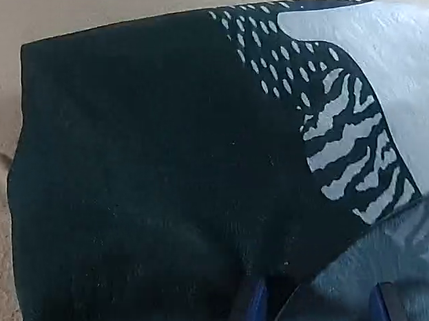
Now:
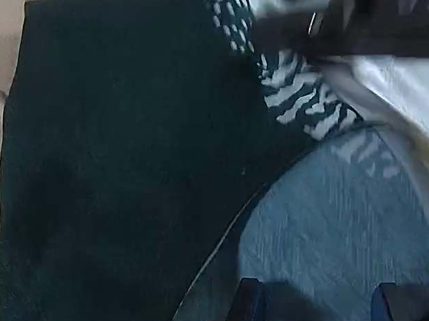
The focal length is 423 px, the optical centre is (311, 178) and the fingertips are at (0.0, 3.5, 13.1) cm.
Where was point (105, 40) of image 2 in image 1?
[109, 84]
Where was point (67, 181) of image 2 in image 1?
[88, 252]
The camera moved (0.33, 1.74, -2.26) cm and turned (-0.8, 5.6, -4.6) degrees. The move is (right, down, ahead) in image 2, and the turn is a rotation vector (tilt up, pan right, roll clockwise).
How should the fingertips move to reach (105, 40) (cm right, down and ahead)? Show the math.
Same point in image 1: (109, 84)
Lens distortion: too large to triangulate
Depth by eye: about 15.8 cm
Right of the camera: about -8.8 cm
Down from the camera: about -5.9 cm
Offset = (right, down, depth) - fingertips = (-8.8, -5.9, 15.8) - (0.0, 3.5, 13.1) = (-8.8, -9.4, 2.7) cm
Between the fingers? no
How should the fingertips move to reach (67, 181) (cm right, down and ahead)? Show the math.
Same point in image 1: (88, 252)
Lens distortion: too large to triangulate
Depth by eye: about 12.6 cm
Right of the camera: about -8.3 cm
Down from the camera: about 0.1 cm
Offset = (right, down, depth) - fingertips = (-8.3, 0.1, 12.6) - (0.0, 3.5, 13.1) = (-8.3, -3.4, -0.5) cm
Between the fingers? no
